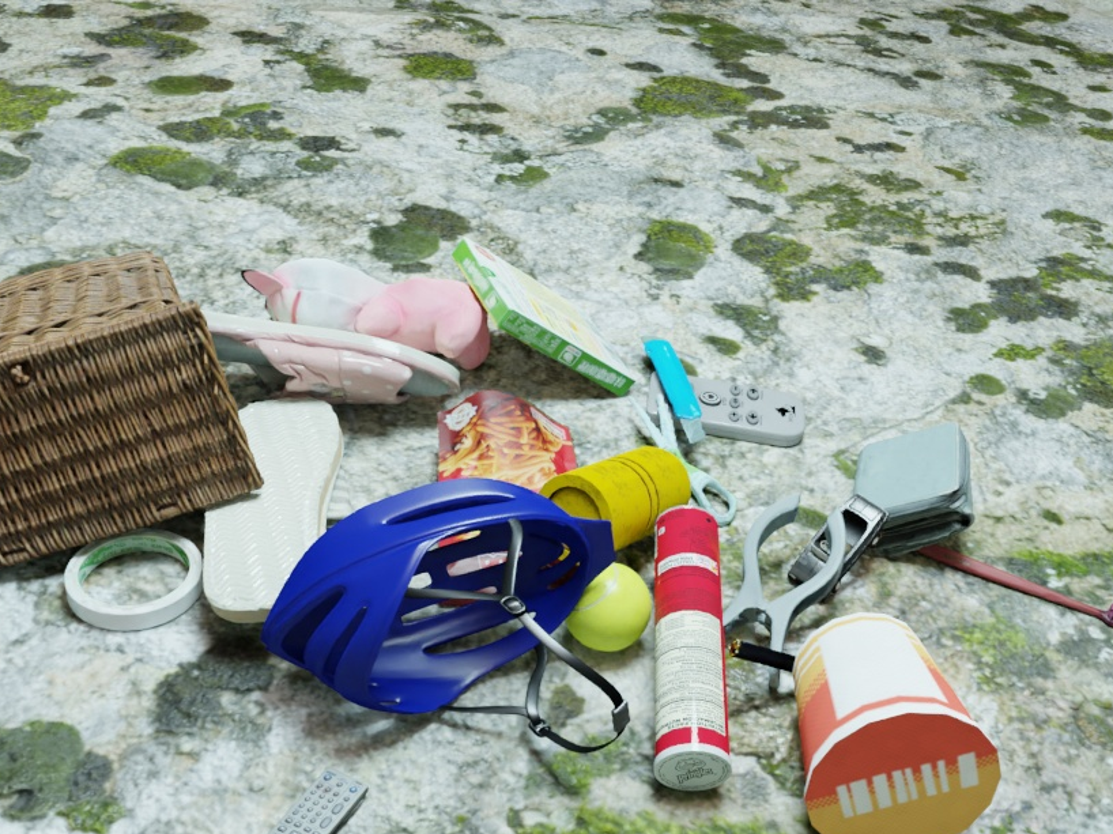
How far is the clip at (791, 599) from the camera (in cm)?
95.5
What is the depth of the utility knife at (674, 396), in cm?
117.1
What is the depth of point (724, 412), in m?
1.18
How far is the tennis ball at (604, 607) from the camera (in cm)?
91.9
